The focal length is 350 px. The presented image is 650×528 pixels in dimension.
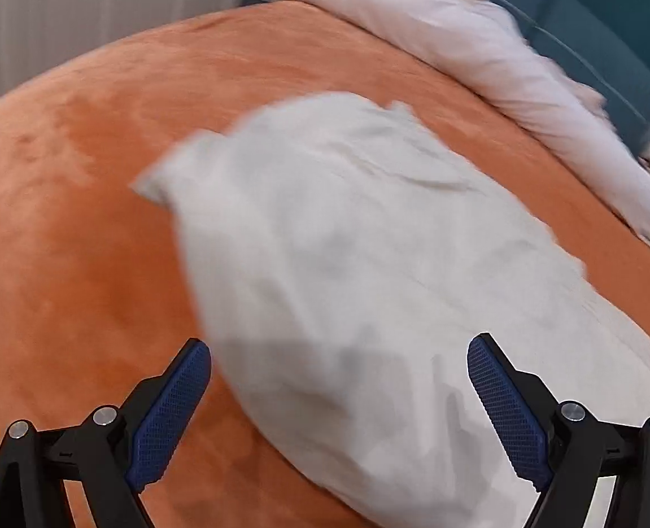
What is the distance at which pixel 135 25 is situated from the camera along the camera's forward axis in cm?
91.9

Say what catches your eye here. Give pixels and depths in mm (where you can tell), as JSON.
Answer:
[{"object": "white garment", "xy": [368, 274]}, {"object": "rolled pale duvet", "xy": [497, 53], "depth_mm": 687}, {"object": "orange blanket", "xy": [57, 218], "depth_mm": 196}]

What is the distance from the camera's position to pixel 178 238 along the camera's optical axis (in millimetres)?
230

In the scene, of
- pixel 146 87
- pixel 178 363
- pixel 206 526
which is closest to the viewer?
pixel 178 363

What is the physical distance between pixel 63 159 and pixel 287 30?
53.0 centimetres

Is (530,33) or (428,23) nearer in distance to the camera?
(428,23)

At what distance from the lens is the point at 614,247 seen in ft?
1.918

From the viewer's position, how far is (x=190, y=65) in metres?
0.371

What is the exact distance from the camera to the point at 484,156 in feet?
1.724

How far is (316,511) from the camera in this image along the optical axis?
0.520 feet

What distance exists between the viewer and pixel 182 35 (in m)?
0.417

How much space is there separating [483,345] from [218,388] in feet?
0.474

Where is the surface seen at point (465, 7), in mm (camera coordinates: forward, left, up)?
(702, -380, 701)

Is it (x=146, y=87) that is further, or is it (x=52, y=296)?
(x=146, y=87)

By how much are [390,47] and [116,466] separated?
3.136 ft

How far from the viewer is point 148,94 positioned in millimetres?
309

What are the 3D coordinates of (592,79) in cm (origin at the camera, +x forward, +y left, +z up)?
(113.4, -130.2, 88.6)

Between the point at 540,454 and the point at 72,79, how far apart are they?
48.0cm
